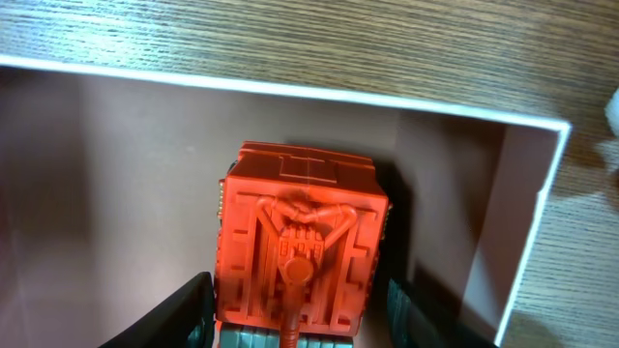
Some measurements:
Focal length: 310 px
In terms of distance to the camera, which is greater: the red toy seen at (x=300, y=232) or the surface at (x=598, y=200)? the surface at (x=598, y=200)
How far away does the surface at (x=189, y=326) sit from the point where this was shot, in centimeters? 7.3 cm
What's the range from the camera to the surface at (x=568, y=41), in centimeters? 13.9 cm
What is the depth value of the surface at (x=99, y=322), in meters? 0.172 m
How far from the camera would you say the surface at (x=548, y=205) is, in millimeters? 159 mm
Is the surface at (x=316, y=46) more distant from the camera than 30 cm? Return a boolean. false
